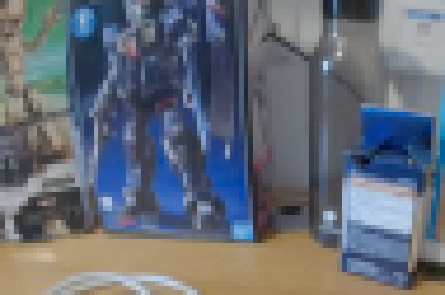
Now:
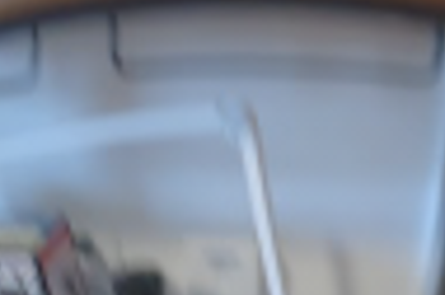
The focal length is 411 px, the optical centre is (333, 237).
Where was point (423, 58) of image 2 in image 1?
out of view
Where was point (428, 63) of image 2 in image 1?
out of view
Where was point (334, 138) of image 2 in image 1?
out of view
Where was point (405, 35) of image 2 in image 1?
out of view
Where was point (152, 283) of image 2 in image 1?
out of view
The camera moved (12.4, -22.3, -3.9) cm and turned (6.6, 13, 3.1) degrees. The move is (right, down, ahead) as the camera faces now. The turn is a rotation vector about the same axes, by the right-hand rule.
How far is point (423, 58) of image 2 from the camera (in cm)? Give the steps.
In image 1: out of view, so can't triangulate
Depth ≈ 46.3 cm
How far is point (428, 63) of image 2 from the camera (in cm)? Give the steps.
In image 1: out of view, so can't triangulate
Depth ≈ 46.7 cm
